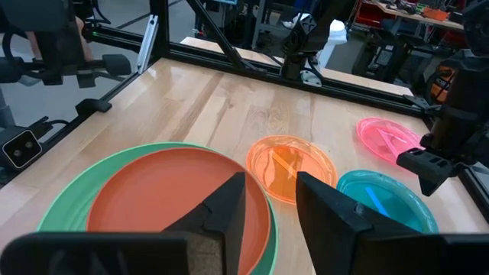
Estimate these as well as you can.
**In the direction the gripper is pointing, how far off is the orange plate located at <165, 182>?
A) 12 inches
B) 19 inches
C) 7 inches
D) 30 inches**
C

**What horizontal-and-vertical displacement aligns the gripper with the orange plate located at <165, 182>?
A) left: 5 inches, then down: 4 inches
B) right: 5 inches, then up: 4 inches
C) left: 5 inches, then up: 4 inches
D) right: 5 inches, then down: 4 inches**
A

